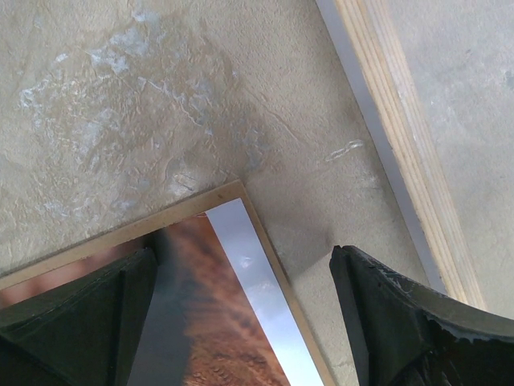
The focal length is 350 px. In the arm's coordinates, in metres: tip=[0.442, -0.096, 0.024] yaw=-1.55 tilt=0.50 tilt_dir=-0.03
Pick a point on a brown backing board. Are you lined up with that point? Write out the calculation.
Brown backing board: at (207, 200)
Where the gripper would land: (245, 248)
Gap right in the image ≈ -0.016 m
Gap up in the image ≈ 0.022 m
Image right, in the arm's axes = (cos(yaw), sin(yaw)) = (cos(-1.55), sin(-1.55)) = (0.021, -1.000)
Image up, in the arm's axes = (-sin(yaw), cos(yaw)) = (1.000, 0.021)
Move = gap right * image right + gap up * image up = -0.016 * (0.021, -1.000) + 0.022 * (1.000, 0.021) = (0.022, 0.016) m
Goal = tip + move = (0.442, -0.096) + (0.022, 0.016) = (0.464, -0.080) m
Length of the move = sqrt(0.022^2 + 0.016^2) = 0.027 m
Lined up (within 0.02 m)? 0.027 >= 0.02, so no
